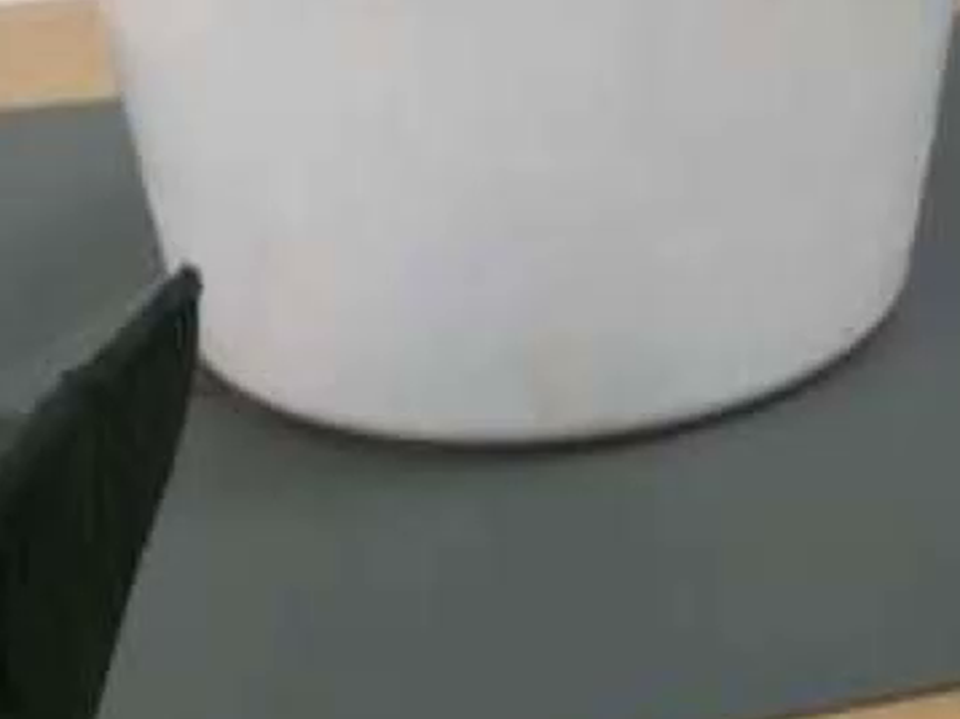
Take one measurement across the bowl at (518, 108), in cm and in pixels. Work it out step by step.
Physical size ~ 17.8 cm
Edge pixels: (128, 132), (942, 84)
Size in pixels = sqrt((942 - 128)**2 + (132 - 84)**2) = 815 px
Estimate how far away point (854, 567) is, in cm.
23.1
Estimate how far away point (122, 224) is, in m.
0.406
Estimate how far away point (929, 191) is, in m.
0.391
